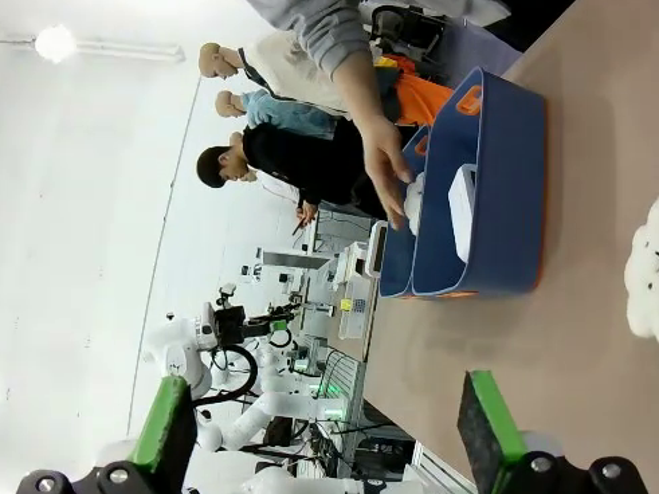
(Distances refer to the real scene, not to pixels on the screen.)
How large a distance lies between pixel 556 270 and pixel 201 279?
15.493 feet

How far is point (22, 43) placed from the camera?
4.166 meters

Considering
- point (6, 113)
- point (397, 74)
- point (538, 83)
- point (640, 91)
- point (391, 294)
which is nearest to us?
point (640, 91)

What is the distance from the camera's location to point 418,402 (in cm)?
83.3

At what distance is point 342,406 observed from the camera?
239.6 centimetres

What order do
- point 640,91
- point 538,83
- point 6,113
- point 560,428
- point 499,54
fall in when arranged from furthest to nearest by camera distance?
point 6,113 > point 499,54 > point 538,83 > point 560,428 > point 640,91

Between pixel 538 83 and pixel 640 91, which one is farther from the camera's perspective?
pixel 538 83

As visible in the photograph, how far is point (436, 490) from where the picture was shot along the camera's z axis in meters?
0.992

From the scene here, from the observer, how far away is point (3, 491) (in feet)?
12.210

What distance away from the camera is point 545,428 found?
1.474ft

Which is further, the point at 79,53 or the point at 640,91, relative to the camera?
the point at 79,53

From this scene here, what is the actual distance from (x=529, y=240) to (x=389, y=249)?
1.309 ft

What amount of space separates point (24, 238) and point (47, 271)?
41.2 centimetres

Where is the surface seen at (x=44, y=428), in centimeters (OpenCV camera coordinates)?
(-286.8, 184.4, 409.4)

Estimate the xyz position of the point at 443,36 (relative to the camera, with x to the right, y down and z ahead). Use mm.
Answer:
(1077, -1957, 4175)

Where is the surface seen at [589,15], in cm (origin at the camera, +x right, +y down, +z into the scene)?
(30.4, -26.7, 46.3)

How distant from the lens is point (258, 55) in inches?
81.88

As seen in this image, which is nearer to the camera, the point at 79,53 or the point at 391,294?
the point at 391,294

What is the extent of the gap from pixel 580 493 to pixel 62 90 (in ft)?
17.791

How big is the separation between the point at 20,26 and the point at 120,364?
379.4 centimetres

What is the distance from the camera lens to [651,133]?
0.358 meters

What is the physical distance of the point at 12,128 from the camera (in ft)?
13.475

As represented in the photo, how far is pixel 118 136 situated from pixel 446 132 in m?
4.717
